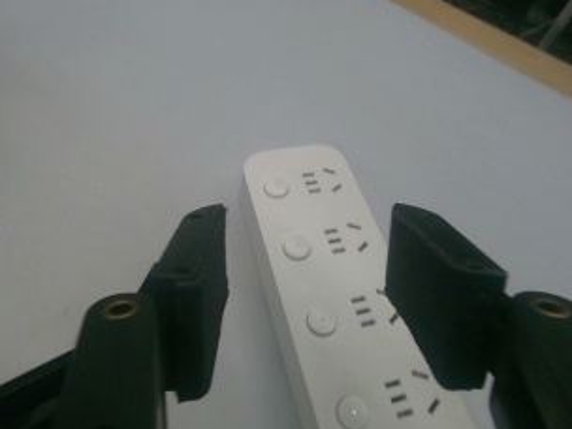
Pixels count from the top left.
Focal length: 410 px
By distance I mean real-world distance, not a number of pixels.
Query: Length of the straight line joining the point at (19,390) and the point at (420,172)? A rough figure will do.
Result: The distance is about 29 cm.
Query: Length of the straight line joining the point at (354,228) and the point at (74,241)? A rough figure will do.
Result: The distance is about 16 cm.
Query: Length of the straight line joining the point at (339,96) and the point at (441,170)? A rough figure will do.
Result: The distance is about 10 cm.
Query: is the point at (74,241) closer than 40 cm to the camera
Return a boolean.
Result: true
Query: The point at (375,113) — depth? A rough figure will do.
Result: Approximately 34 cm.
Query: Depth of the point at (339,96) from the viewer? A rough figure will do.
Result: 35 cm from the camera.
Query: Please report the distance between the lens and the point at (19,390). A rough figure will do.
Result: Around 6 cm.
